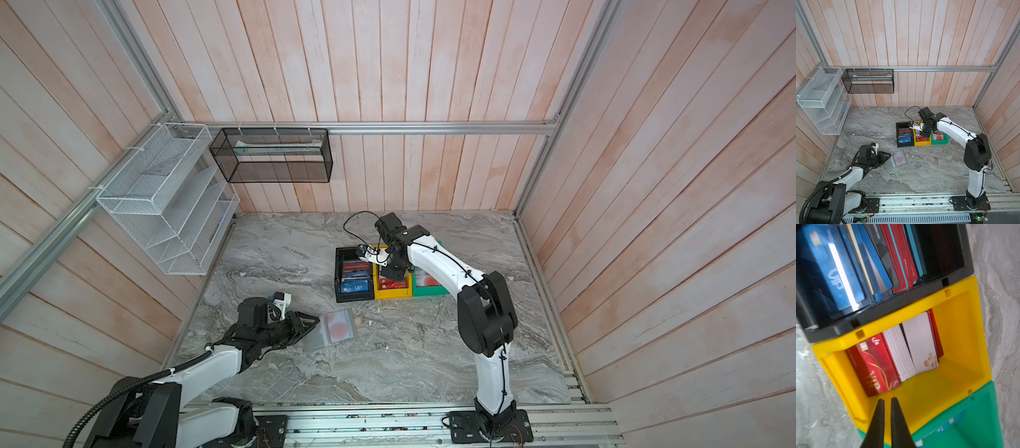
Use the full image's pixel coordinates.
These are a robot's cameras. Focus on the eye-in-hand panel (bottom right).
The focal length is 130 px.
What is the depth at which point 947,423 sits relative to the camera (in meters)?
0.24

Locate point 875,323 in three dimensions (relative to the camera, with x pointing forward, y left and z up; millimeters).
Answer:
(101, 28, 10)

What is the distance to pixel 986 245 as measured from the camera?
0.770 feet

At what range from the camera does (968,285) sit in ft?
0.44

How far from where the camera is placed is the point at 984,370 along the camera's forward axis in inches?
6.57

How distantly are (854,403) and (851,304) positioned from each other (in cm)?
11.2

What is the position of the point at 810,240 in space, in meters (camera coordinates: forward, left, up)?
(0.120, 0.107, 0.099)

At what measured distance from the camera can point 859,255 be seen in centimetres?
13.8

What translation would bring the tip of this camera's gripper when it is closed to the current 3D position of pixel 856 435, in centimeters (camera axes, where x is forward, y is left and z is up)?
(10.6, 7.0, -10.7)

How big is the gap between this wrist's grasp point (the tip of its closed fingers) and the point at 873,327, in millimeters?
57

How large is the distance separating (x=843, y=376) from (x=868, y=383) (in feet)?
0.18

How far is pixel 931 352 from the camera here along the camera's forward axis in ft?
0.65

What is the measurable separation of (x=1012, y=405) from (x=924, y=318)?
33.5 cm

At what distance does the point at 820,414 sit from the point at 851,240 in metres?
0.23

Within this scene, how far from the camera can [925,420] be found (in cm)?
14.4

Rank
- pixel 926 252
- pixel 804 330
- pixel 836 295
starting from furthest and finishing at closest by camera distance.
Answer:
pixel 926 252 → pixel 836 295 → pixel 804 330

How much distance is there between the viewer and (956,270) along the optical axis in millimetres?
125

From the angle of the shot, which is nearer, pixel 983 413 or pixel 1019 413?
pixel 983 413

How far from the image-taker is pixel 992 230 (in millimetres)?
234

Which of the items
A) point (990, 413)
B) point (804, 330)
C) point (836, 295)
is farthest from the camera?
point (990, 413)

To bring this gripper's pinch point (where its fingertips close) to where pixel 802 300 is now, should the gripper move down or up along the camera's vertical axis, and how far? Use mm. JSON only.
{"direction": "up", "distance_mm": 81}

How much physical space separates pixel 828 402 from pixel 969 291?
22.6 cm

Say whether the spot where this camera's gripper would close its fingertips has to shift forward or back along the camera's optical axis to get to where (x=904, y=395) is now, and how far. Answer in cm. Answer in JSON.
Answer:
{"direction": "forward", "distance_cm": 8.0}

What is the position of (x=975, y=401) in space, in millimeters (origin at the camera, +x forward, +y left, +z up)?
(167, -78, -74)

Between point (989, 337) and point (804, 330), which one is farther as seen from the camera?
point (989, 337)

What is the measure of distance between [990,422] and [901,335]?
6.57 inches

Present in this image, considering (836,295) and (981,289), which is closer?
(836,295)
